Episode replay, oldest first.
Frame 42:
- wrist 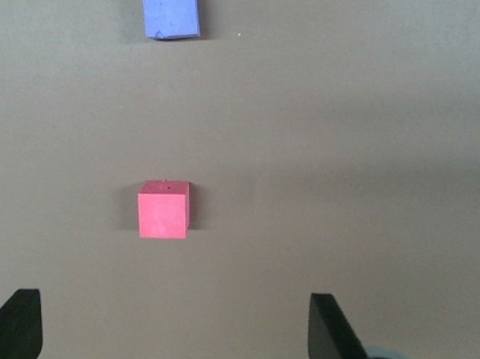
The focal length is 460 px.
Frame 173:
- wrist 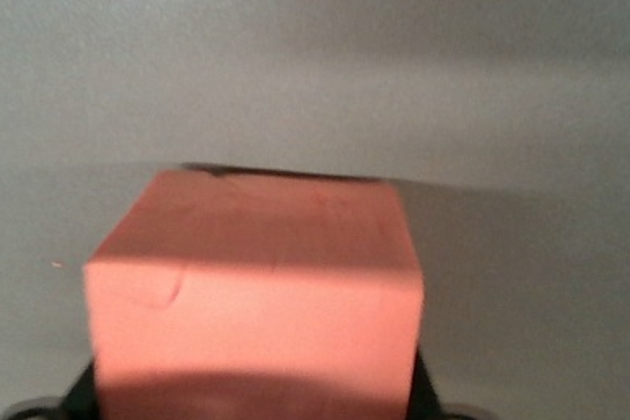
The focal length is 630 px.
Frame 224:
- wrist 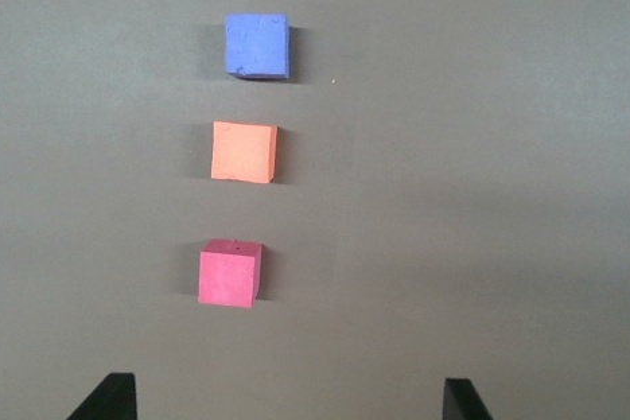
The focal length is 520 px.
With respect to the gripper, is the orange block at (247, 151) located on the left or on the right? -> left
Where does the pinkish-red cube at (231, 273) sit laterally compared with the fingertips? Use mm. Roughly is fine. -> 91 left
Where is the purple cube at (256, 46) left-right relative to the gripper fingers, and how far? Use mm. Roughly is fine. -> 58 left
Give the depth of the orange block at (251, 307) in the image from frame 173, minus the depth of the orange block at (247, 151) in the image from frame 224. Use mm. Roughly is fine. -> -425
